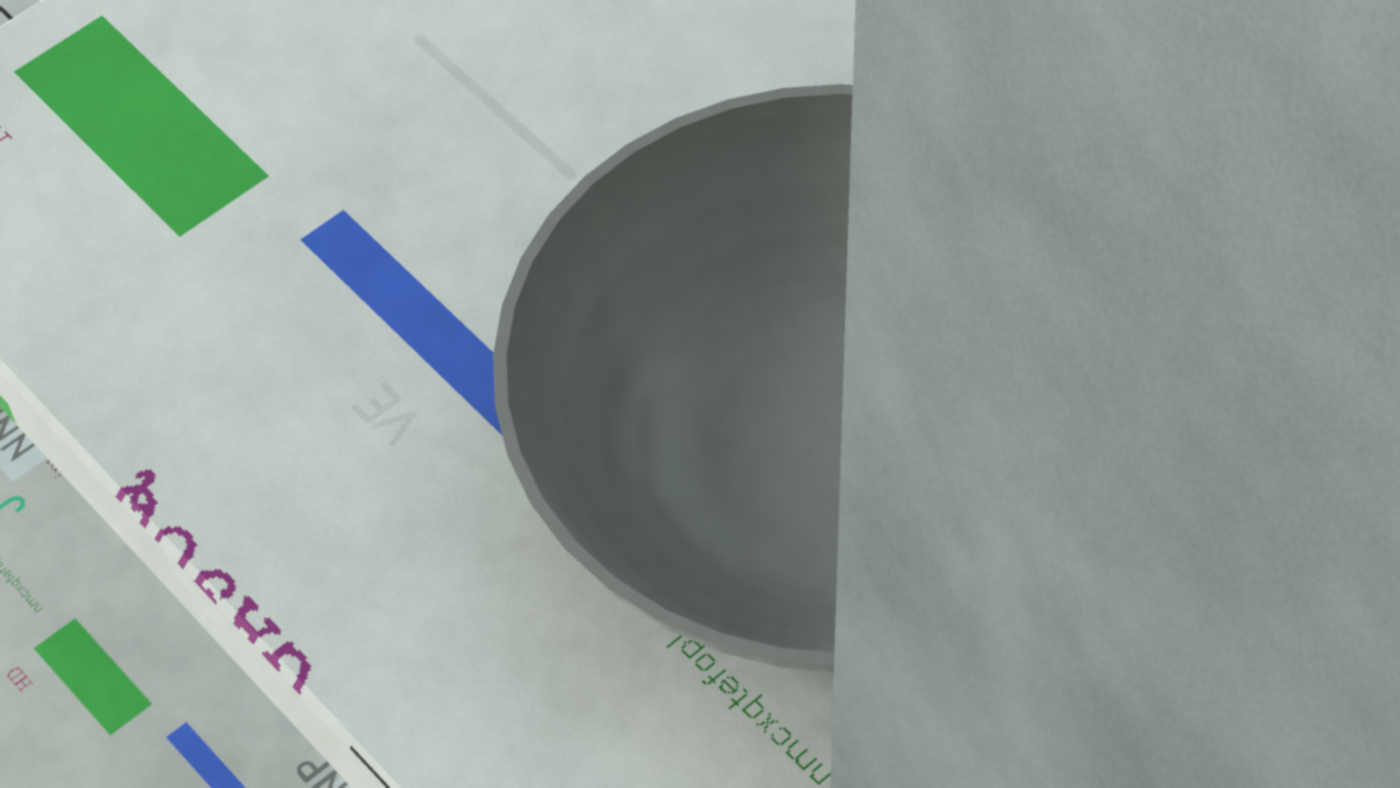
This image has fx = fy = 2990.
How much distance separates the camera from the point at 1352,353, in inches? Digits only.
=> 13.3
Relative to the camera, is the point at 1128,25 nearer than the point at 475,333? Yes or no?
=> Yes.
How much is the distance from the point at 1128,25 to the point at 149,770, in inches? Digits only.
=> 41.2
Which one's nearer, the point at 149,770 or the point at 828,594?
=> point at 828,594
